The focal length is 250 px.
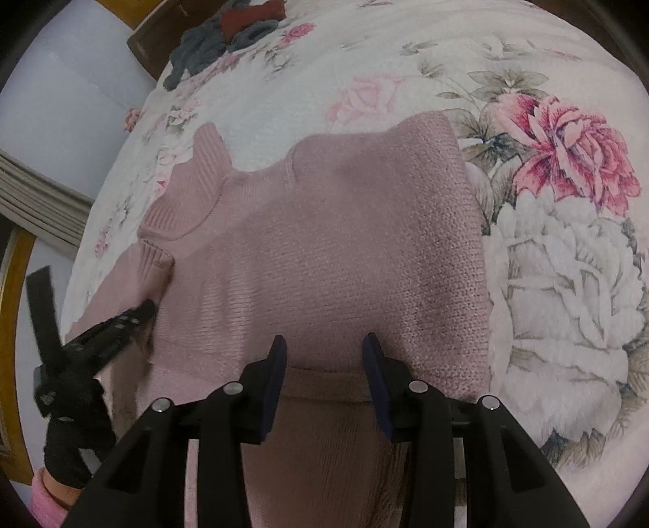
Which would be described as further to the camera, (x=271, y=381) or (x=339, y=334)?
(x=339, y=334)

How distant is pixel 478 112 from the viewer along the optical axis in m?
0.12

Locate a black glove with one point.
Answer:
[68,442]

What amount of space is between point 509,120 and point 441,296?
13.1 centimetres

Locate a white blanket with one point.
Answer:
[568,284]

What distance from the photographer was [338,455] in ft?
0.33

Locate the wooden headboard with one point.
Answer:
[149, 44]

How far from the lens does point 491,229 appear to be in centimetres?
10.2

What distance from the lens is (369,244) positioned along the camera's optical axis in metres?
0.12

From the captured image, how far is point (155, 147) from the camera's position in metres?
0.47

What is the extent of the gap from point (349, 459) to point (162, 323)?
21.9cm

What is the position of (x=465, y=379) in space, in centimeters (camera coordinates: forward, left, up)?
(8.1, -5.5, -4.0)

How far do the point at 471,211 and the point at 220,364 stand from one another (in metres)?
0.17

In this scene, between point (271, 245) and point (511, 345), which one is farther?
point (271, 245)

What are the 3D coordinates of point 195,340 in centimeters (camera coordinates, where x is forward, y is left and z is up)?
(17.6, 10.4, -5.1)

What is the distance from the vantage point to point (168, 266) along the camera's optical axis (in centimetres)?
24.2

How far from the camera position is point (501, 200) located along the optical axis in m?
0.10

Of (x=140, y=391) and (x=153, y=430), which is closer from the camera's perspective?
(x=153, y=430)

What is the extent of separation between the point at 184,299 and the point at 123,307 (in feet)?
0.60

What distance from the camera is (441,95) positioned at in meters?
0.14
